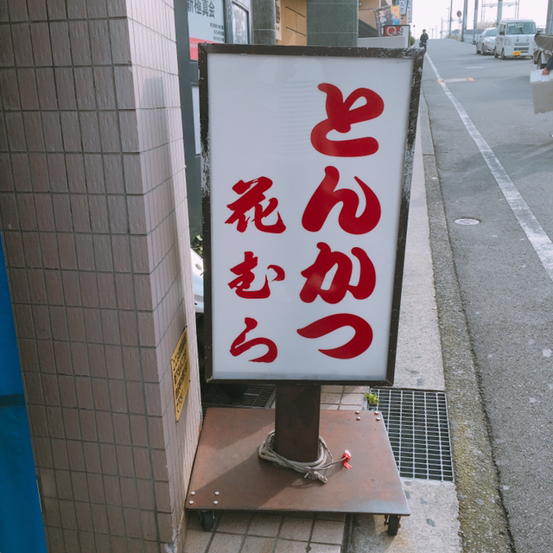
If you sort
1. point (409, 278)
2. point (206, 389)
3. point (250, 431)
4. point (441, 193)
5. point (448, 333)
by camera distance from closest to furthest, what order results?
point (250, 431)
point (206, 389)
point (448, 333)
point (409, 278)
point (441, 193)

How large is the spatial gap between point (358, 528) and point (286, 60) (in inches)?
91.5

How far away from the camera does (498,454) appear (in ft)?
12.2

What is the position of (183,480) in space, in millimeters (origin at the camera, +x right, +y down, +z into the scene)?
(-472, 1039, 2961)

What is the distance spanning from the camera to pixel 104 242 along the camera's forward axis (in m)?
2.31

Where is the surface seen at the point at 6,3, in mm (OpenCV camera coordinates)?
(-977, -986, 2107)

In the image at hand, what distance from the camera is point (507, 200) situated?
9.05 meters

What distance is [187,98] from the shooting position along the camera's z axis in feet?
18.0

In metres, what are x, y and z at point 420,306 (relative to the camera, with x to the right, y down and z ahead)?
(1.43, 0.30, 5.79)

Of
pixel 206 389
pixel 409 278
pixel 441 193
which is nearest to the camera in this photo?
pixel 206 389

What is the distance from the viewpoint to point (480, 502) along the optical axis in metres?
3.29

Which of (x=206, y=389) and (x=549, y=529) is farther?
(x=206, y=389)

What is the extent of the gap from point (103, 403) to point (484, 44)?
40.7 meters

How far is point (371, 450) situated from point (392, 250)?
1.28m

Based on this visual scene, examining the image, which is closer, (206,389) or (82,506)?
(82,506)

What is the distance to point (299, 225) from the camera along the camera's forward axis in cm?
266

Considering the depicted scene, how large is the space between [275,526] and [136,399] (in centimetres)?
105

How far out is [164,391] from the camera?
8.35 feet

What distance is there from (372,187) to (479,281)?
414cm

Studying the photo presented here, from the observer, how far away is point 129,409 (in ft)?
8.24

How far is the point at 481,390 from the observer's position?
4.44m

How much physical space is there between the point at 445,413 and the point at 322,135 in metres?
2.47

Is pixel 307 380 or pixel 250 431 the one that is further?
pixel 250 431
